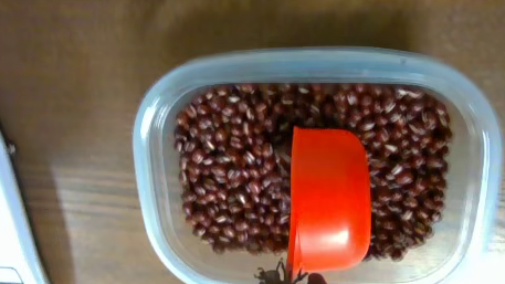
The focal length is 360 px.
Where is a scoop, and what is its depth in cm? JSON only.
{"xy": [330, 195], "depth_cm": 11.8}
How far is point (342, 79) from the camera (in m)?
0.16
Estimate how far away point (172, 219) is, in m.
0.18
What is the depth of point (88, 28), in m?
0.23
